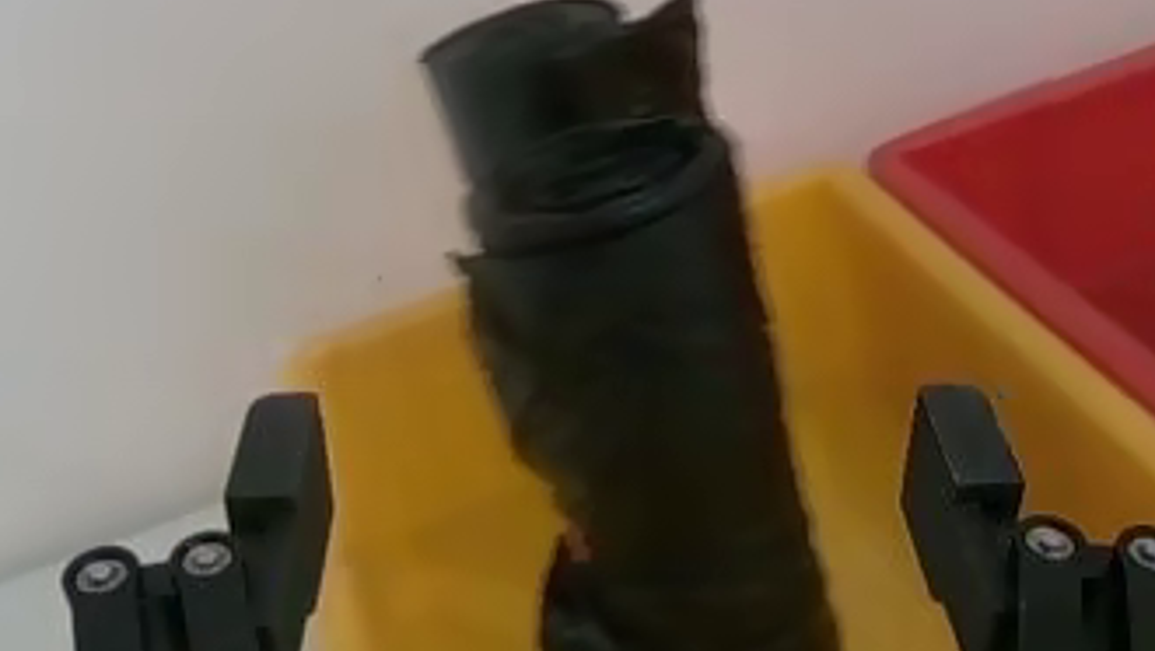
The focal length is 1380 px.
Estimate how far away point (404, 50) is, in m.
0.396
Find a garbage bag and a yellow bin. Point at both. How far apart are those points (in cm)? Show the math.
Garbage bag: pixel (617, 313), depth ≈ 21.8 cm
Yellow bin: pixel (880, 313), depth ≈ 38.3 cm
Offset across the image ≈ 7.4 cm
Depth offset = 38.3 - 21.8 = 16.5 cm
Distance = √(offset across the image² + depth offset²) = √(7.4² + 16.5²) = 18.1 cm
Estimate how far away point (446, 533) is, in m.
0.391
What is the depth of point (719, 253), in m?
0.221
